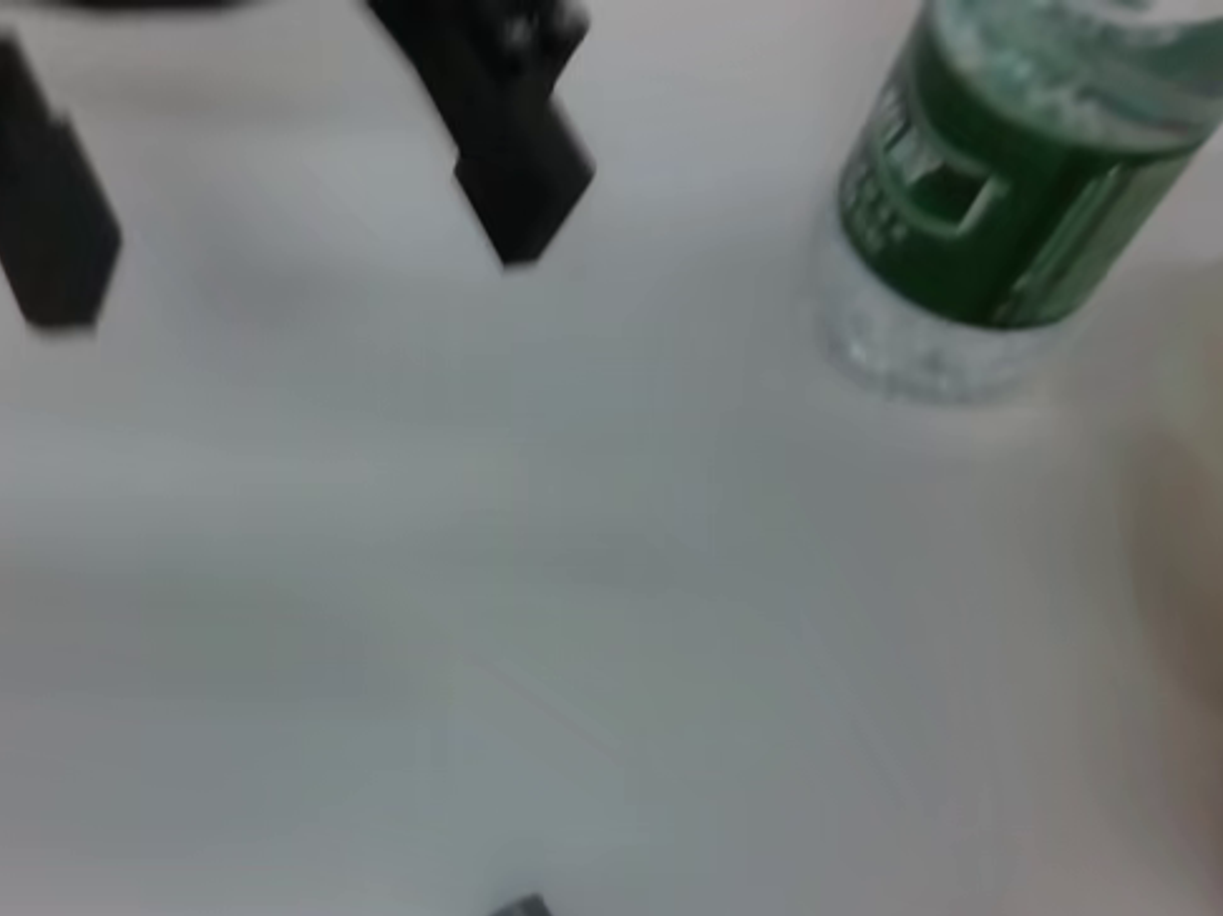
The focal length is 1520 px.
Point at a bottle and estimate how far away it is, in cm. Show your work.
Position in the image: (1020, 177)
Opposite edges: (897, 61), (1128, 240)
Apparent span = √((1128 − 897)² + (240 − 61)²) = 292 px
Real span ≈ 5.6 cm
Distance = focal length × real span / apparent span = 1520 × 5.6 / 292 = 29.2 cm
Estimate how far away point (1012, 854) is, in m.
0.29
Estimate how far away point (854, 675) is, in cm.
30.9
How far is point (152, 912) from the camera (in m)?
0.27
